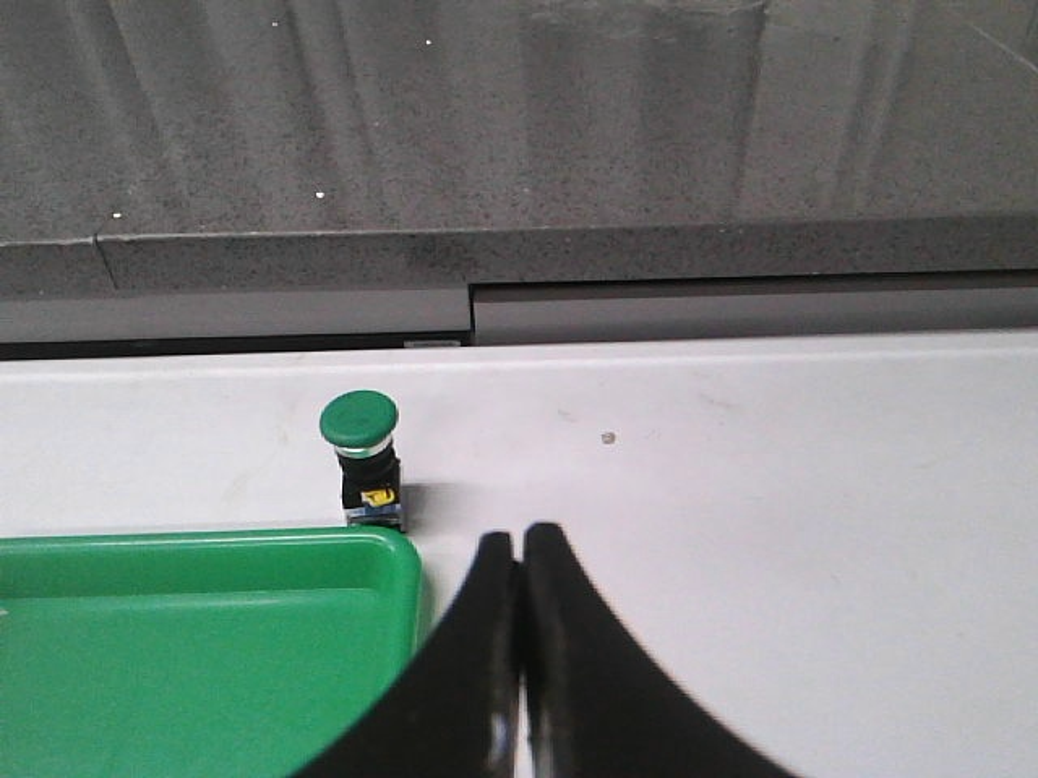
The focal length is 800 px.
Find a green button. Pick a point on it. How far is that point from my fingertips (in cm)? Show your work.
Where the fingertips would meet: pixel (534, 589), depth ≈ 11.7 cm
Green button: pixel (359, 420), depth ≈ 39.2 cm
Forward = object depth − fingertip depth = 39.2 − 11.7 = 27.5 cm
Right of the fingertips ≈ -7.9 cm
Down from the fingertips ≈ -0.7 cm
Total distance = √(forward² + right² + down²) = √(27.5² + (-7.9)² + (-0.7)²) = 28.6 cm
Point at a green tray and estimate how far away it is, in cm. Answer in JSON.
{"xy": [214, 655], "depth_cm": 38.4}
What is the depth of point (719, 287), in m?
0.543
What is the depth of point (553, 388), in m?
0.525
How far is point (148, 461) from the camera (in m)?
0.486
